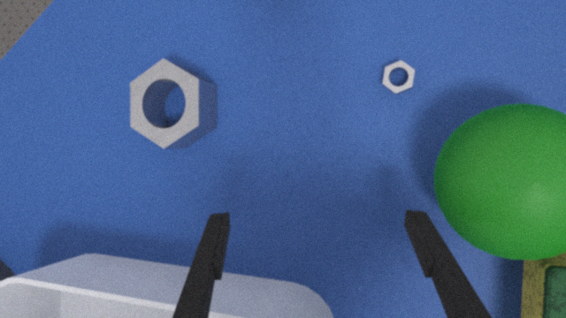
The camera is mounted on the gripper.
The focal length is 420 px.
I'm aiming for the ball near [507, 181]: left or right from here?
A. right B. left
A.
Before grasping the nut near [394, 68], does the gripper need to go left?
A. No B. Yes
A.
which direction should the robot hand go, and how much, to face the nut near [154, 102] straight on
A. 8.0 centimeters to the right / 1.2 centimeters up B. 8.0 centimeters to the left / 1.2 centimeters up
B.
Relative to where the hand is now, is the spot at pixel [213, 89] left or right?
A. left B. right
A.
I need the approach-axis distance from the fingertips to the nut near [154, 102].
A. 8.4 centimeters B. 4.0 centimeters C. 37.9 centimeters D. 17.8 centimeters
A.
